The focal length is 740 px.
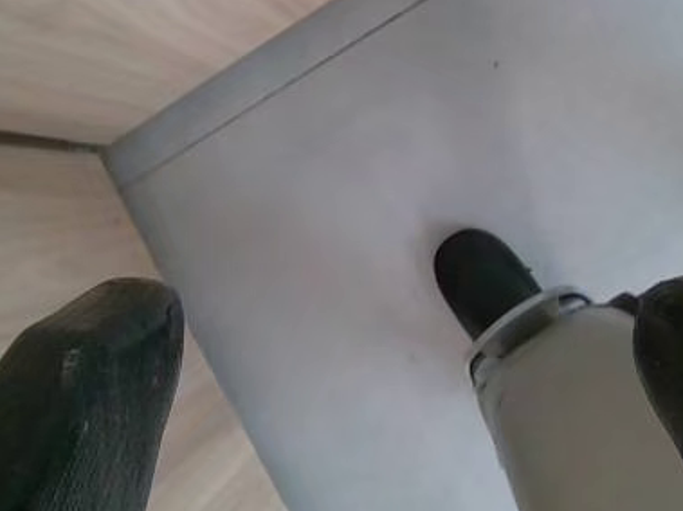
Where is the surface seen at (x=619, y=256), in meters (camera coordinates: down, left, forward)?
(0.001, -0.232, 0.606)

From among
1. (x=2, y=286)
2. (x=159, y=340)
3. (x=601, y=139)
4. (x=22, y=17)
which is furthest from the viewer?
(x=601, y=139)

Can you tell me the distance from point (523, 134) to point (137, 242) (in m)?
0.349

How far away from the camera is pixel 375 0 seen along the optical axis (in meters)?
0.620

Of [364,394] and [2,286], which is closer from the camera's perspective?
[2,286]

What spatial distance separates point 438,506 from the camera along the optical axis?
2.173ft

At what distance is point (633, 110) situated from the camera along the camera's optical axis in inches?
23.30

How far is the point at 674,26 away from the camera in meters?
0.579

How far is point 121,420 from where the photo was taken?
78 mm

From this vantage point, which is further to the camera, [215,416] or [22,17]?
[215,416]

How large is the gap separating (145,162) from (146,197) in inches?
1.25

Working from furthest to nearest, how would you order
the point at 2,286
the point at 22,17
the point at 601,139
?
1. the point at 601,139
2. the point at 2,286
3. the point at 22,17

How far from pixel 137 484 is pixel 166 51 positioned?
48.6 centimetres

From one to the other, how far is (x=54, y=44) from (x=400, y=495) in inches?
18.64

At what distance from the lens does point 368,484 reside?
672 millimetres

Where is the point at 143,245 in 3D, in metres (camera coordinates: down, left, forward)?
(-0.009, 0.178, 0.657)

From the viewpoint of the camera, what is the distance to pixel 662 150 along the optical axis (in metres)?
0.591

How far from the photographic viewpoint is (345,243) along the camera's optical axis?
2.142ft

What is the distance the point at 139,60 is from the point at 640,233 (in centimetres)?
41.9

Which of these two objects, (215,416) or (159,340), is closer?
(159,340)

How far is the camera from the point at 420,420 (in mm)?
658

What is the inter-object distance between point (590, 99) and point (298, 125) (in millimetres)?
250

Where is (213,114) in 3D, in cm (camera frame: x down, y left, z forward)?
(-12.8, 11.6, 66.0)
